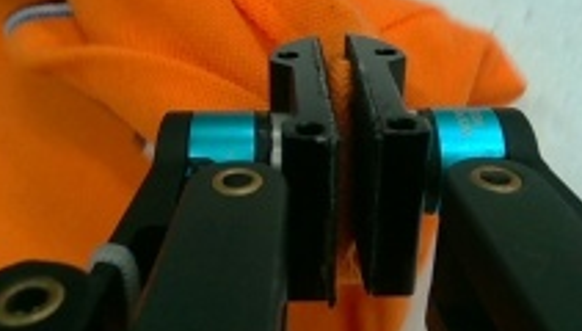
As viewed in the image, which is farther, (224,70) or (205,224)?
(224,70)

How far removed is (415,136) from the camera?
85 millimetres

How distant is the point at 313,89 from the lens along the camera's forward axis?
99 millimetres

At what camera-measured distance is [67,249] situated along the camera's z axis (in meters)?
0.144

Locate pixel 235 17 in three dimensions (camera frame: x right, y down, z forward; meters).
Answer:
(-0.013, -0.036, 0.143)

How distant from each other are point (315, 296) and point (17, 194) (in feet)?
0.328

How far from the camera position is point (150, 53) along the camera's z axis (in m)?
0.139

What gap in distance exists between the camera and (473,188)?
7.5cm

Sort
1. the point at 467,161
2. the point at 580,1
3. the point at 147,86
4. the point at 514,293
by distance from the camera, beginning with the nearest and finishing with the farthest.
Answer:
the point at 514,293
the point at 467,161
the point at 147,86
the point at 580,1

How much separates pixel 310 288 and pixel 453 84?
0.243 ft

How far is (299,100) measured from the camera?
9.6 cm

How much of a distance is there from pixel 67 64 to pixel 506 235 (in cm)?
11.5

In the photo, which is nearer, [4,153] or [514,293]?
[514,293]

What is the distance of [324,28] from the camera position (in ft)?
0.464

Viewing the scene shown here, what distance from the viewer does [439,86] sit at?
144 millimetres

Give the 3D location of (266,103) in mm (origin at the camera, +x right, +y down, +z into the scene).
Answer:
(-6, -14, 137)

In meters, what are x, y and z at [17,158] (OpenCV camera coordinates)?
(-0.074, -0.002, 0.161)

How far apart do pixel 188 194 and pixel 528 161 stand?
0.050 meters

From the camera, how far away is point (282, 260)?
0.065 m

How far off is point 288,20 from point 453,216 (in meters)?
0.084

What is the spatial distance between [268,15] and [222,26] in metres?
0.013

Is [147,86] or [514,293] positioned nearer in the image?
[514,293]

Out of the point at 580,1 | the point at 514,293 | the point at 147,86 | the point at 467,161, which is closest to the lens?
the point at 514,293
